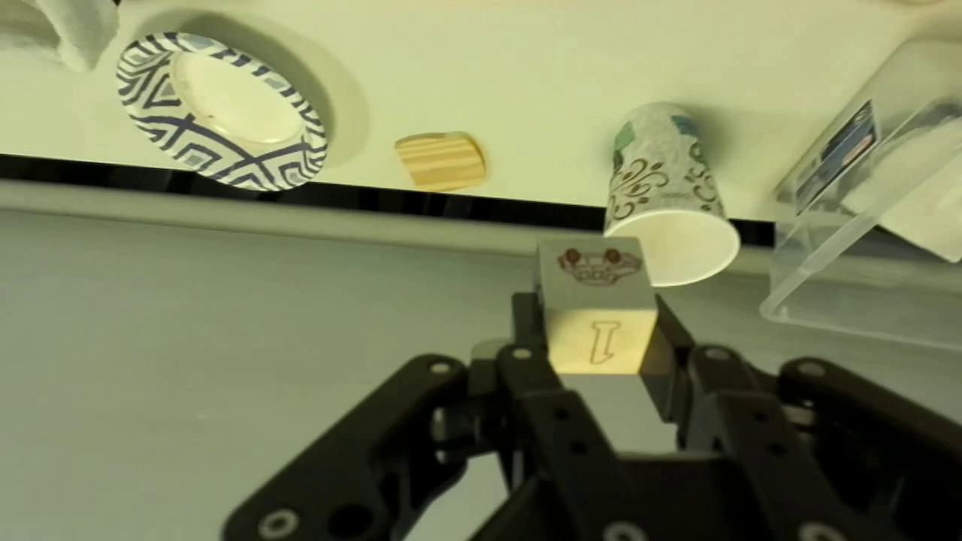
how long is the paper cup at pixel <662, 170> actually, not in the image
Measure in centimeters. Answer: Roughly 12.8 cm.
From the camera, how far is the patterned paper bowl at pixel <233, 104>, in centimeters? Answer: Roughly 44.5 cm.
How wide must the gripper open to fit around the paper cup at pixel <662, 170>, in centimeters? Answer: Roughly 7.4 cm.
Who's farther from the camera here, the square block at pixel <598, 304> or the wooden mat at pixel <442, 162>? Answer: The wooden mat.
